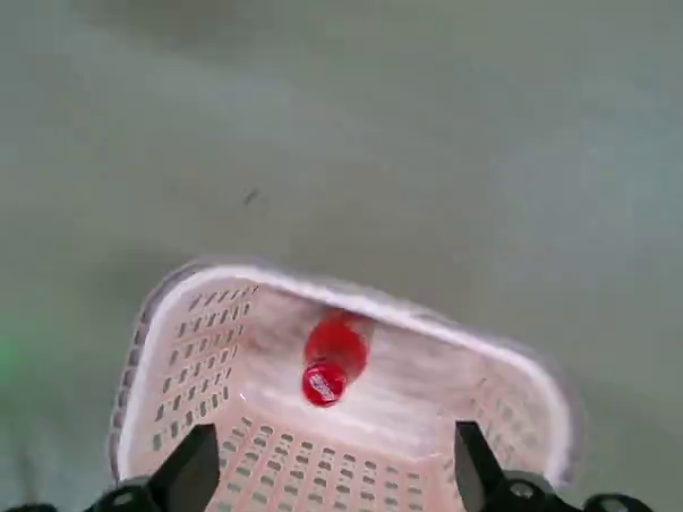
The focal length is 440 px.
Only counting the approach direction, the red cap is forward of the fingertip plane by 201 mm.
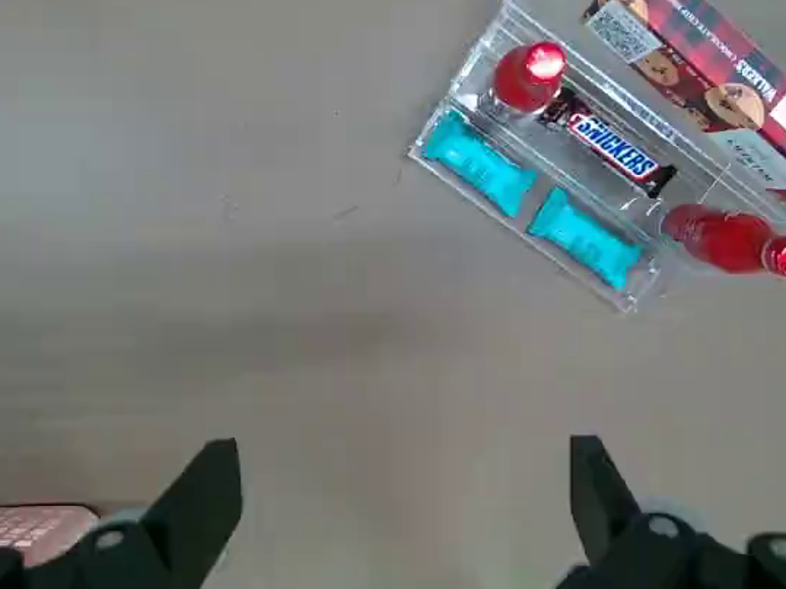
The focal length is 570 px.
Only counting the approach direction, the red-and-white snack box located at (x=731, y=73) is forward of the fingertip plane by 257 mm.
